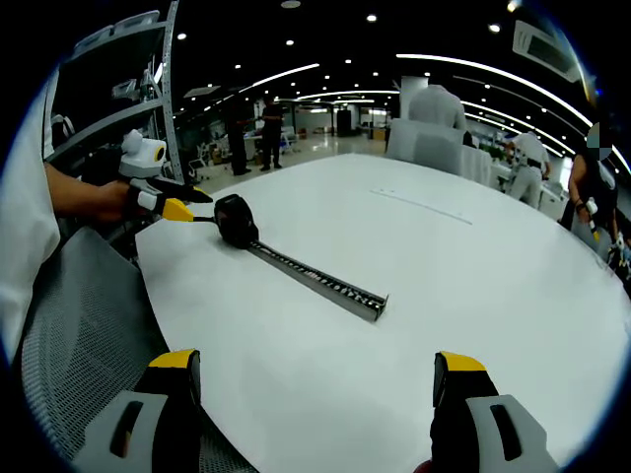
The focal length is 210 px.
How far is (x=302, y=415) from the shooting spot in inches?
5.27

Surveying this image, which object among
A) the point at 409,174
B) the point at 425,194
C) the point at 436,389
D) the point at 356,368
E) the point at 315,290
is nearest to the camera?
the point at 436,389

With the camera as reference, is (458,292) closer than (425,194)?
Yes

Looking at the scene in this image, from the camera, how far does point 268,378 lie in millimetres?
162

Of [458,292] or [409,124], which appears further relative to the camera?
[409,124]

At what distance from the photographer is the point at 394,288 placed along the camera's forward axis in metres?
0.244

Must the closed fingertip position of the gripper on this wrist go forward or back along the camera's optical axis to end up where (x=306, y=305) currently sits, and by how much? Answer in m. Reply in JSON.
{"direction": "forward", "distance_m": 0.107}

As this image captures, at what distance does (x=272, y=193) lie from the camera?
1.840ft

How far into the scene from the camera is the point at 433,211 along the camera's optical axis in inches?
16.01

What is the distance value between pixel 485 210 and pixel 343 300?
1.588ft

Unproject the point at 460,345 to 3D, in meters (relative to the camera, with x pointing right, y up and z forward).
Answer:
(0.153, -0.103, 0.168)

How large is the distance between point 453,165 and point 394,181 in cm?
63.4

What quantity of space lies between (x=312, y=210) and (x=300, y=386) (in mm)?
340

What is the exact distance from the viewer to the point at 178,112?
3861 millimetres

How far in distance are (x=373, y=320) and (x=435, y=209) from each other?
335 millimetres

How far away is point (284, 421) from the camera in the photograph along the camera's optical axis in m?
0.129

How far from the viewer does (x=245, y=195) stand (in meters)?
0.599

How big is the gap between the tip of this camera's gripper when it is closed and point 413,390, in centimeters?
10.6

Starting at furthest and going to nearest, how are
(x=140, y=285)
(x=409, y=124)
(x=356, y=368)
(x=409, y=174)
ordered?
(x=409, y=124)
(x=409, y=174)
(x=140, y=285)
(x=356, y=368)

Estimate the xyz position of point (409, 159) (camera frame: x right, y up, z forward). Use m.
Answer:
(0.519, 0.514, 1.026)

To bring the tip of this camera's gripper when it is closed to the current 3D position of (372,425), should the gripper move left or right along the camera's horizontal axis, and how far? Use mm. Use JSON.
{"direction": "right", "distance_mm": 40}

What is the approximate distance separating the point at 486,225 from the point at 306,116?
621.2 centimetres

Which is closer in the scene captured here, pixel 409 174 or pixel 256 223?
pixel 256 223

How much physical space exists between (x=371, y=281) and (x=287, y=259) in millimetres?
124

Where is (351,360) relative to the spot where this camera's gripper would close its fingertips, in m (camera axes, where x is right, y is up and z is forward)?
(0.027, -0.042, 0.050)

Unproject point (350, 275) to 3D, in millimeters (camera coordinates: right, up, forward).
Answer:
(42, -33, 268)

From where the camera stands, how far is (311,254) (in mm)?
307
